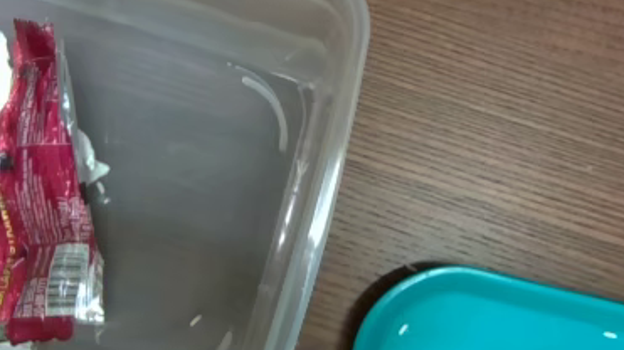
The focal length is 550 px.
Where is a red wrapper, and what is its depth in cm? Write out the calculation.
Pixel: (14, 259)
Edge pixels: (7, 340), (23, 22)
Size in pixels = √((23 - 7)² + (340 - 22)²) = 318 px
Actual size ≈ 13.0 cm
Distance from the camera = focal length · actual size / size in pixels = 550 · 13.0 / 318 = 22.5 cm
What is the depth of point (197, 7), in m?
0.26
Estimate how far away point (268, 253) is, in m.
0.27
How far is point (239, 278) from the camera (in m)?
0.27
